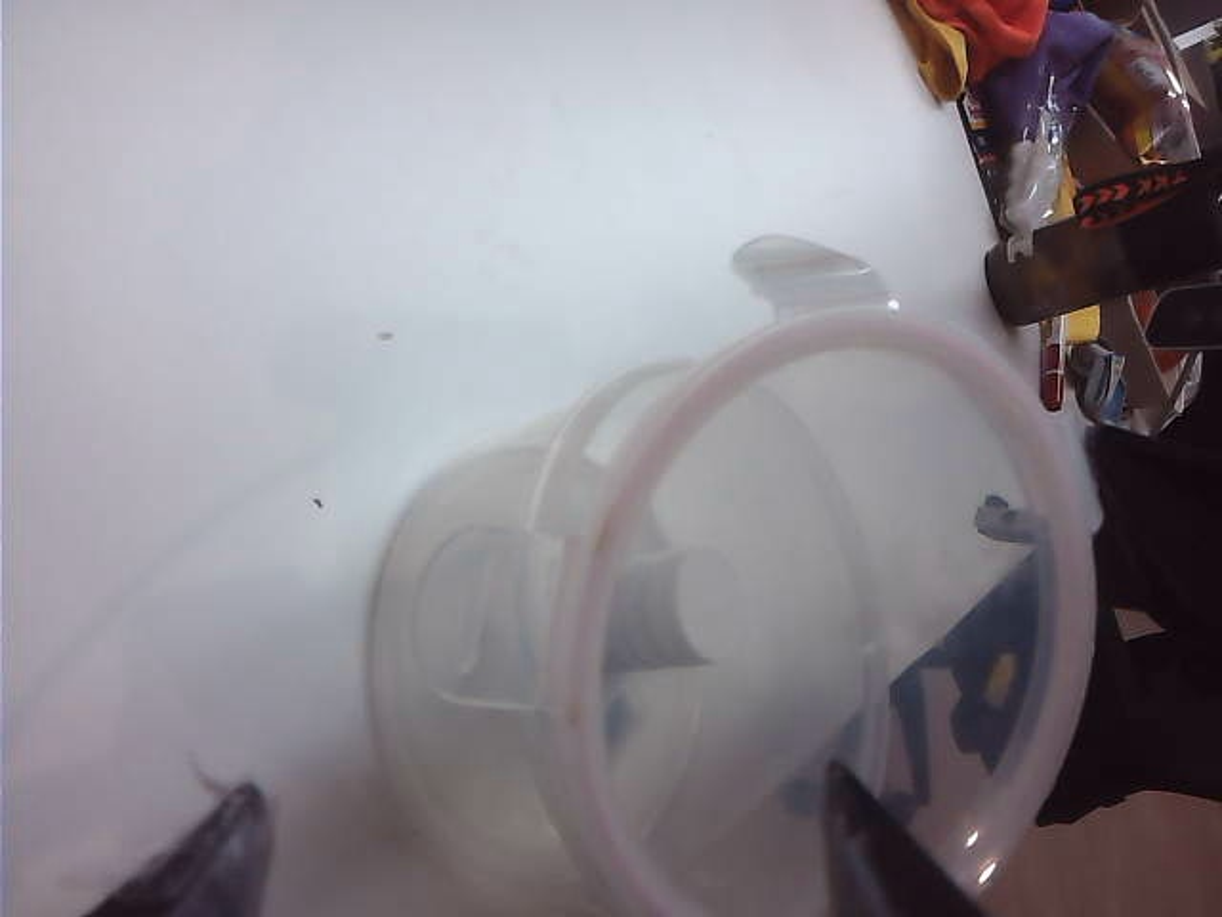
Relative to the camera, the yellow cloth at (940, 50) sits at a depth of 69 cm.
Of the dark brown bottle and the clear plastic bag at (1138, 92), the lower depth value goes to the dark brown bottle.
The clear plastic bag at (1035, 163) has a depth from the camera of 75 cm.
